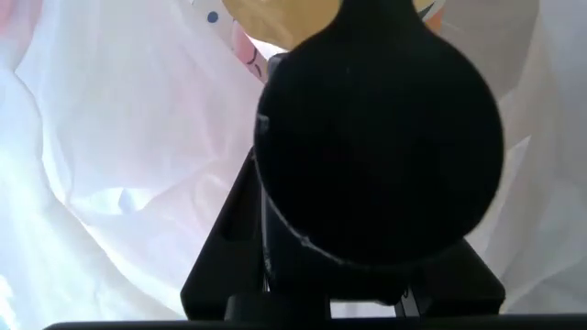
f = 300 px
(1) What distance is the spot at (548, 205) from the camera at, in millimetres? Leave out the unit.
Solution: 152
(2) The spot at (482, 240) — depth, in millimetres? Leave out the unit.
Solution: 160
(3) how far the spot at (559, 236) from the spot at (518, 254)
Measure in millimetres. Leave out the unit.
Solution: 20
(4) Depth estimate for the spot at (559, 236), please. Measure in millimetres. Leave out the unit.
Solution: 147
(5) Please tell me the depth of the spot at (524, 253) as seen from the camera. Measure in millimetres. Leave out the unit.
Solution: 151
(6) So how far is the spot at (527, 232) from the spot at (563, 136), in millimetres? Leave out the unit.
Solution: 54
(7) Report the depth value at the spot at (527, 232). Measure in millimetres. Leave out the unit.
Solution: 152
